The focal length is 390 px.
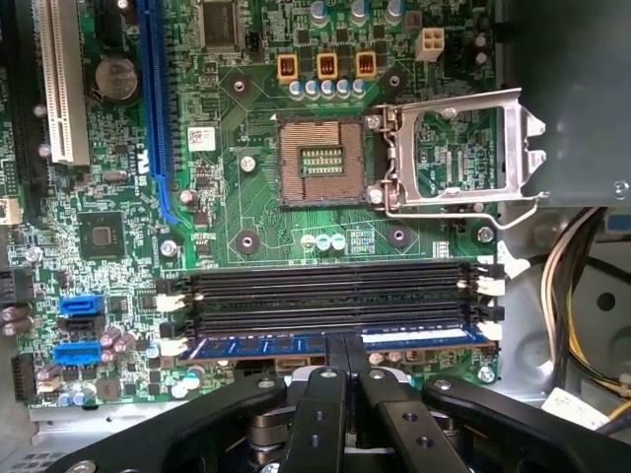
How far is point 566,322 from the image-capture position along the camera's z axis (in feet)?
0.644

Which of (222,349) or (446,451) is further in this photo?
(222,349)

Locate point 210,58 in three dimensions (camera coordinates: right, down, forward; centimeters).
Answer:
(-5.1, -8.7, 18.5)

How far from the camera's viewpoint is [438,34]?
176 mm

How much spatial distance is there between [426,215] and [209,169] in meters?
0.106

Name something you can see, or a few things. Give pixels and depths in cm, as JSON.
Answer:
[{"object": "green motherboard", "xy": [246, 226], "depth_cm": 19.2}, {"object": "open processor socket", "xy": [317, 160], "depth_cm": 18.9}, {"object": "ram", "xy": [257, 348], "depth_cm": 17.3}]

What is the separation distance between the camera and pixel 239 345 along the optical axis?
0.177m

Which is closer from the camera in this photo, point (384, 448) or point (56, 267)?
point (384, 448)

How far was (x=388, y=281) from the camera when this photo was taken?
0.624 feet

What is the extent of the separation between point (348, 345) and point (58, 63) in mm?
176

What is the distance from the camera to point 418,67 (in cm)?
18.6

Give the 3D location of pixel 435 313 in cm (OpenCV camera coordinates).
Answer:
(5.8, 3.6, 19.1)

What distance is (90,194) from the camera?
0.621ft

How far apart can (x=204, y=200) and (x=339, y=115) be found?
7.7 centimetres

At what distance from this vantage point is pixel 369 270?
0.190 metres

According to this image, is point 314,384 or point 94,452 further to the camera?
point 314,384

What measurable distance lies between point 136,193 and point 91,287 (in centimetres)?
5.3

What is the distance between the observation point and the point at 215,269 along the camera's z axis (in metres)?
0.190
